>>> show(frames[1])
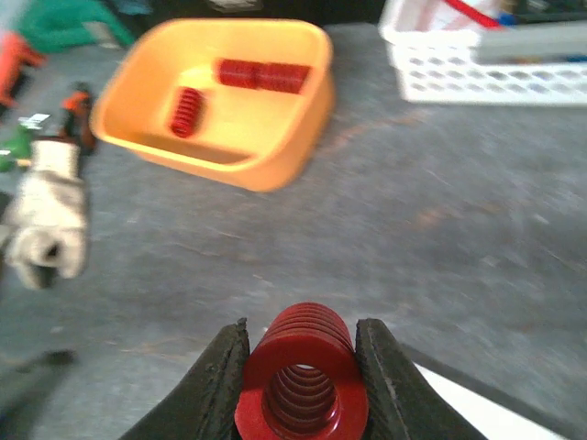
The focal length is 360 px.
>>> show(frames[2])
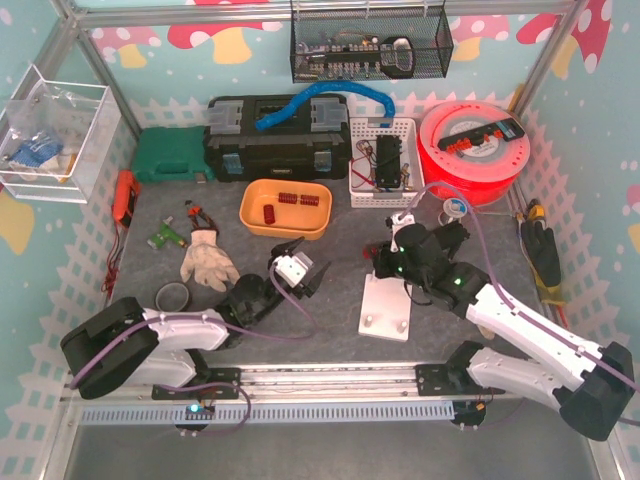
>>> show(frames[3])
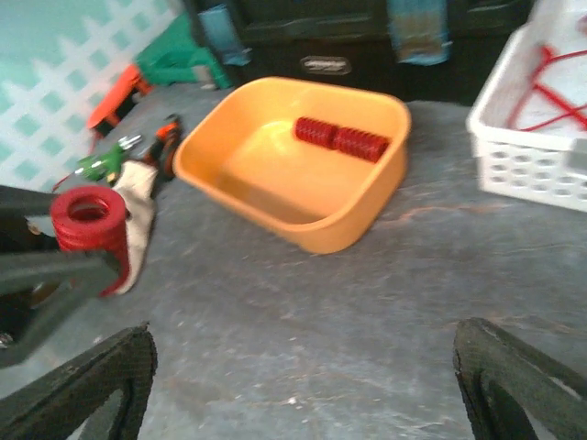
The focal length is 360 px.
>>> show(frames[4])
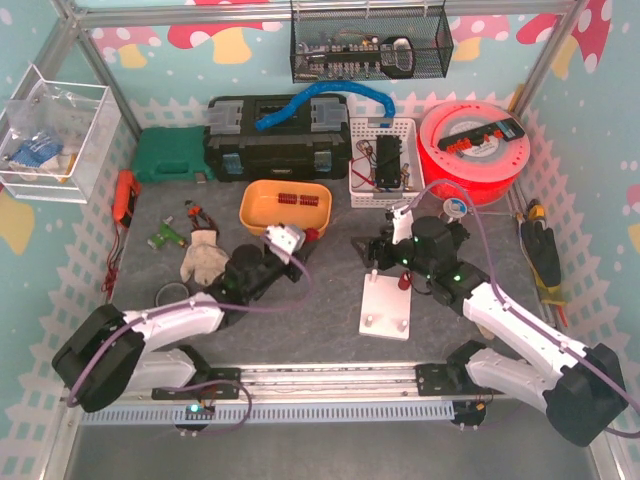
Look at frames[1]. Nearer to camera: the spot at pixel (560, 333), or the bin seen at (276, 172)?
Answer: the spot at pixel (560, 333)
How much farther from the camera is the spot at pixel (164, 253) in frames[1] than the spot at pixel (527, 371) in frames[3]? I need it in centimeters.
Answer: 28.9 centimeters
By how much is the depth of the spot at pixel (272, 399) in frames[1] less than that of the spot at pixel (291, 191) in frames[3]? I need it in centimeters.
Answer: 30.5 centimeters
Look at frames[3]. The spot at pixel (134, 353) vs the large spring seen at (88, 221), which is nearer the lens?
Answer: the spot at pixel (134, 353)
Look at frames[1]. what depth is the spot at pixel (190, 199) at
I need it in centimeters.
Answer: 37.0 centimeters
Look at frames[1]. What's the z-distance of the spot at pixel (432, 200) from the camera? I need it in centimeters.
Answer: 28.3 centimeters
